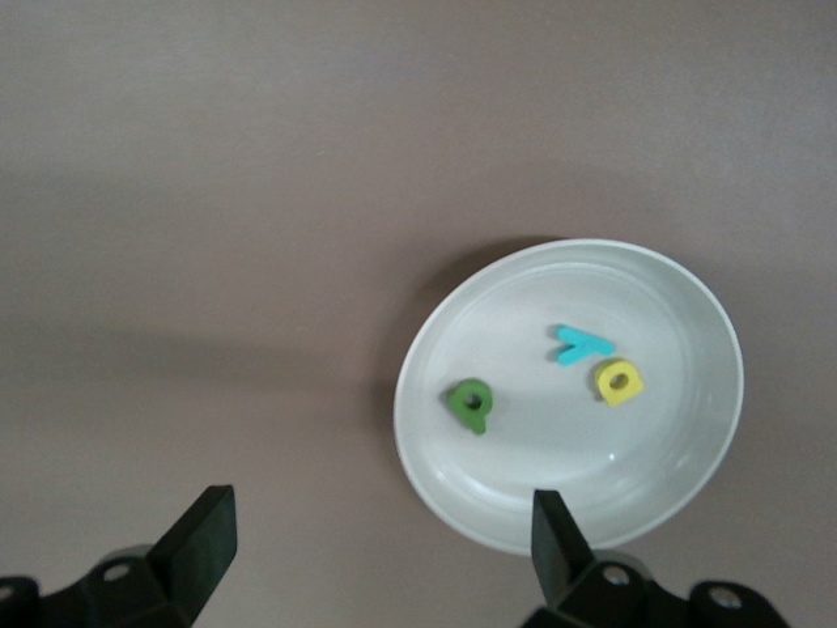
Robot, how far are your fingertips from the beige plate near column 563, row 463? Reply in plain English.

I estimate 18.8 cm.

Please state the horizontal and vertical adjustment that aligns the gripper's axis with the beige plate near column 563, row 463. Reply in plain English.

It's 10.2 cm right and 5.2 cm down in the gripper's frame.

